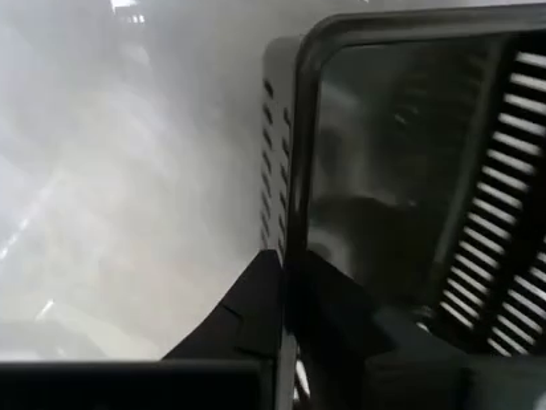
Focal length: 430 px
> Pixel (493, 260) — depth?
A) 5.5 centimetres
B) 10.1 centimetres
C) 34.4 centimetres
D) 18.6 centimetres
D) 18.6 centimetres
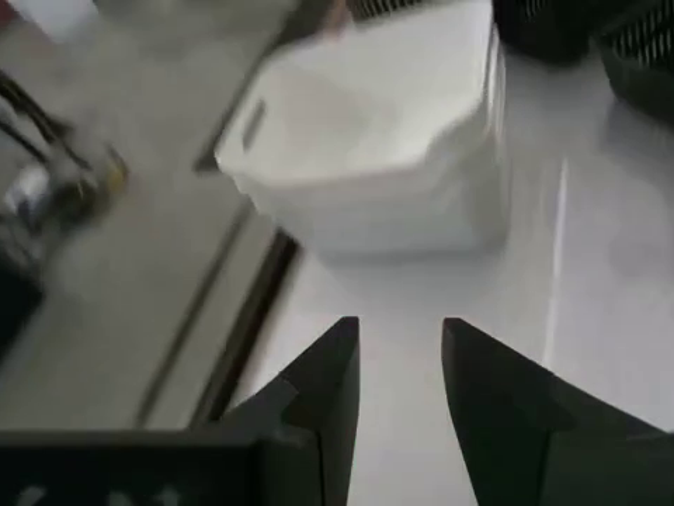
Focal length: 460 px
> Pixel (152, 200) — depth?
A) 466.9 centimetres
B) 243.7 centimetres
B) 243.7 centimetres
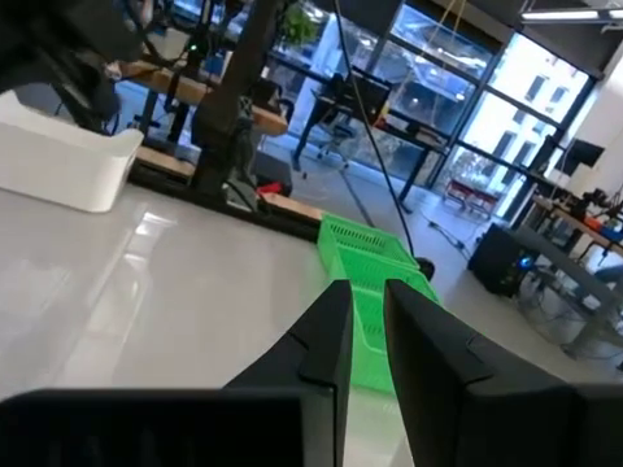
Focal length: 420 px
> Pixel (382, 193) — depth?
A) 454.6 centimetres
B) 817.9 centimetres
A) 454.6 centimetres
